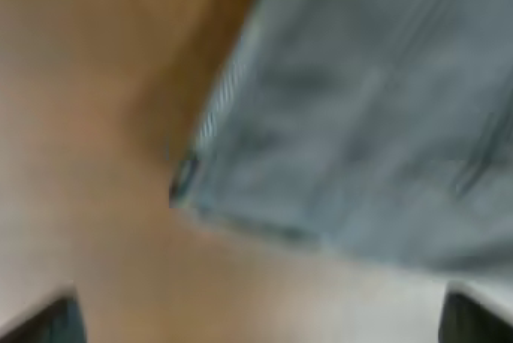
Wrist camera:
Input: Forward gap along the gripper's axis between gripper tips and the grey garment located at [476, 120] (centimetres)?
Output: 9
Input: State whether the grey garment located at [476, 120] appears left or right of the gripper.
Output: right
